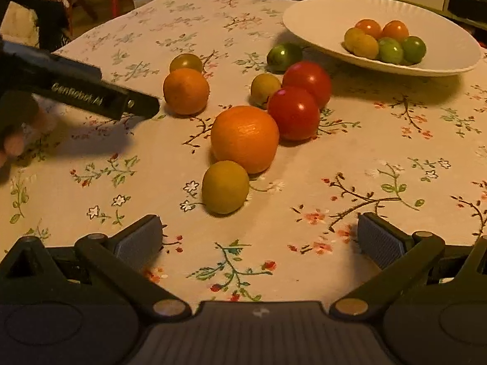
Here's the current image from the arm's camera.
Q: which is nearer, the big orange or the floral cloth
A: The big orange.
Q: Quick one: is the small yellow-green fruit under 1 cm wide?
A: No.
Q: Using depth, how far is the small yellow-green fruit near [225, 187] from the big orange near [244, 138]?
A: Approximately 3.1 cm.
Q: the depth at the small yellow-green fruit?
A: Approximately 15.9 cm.
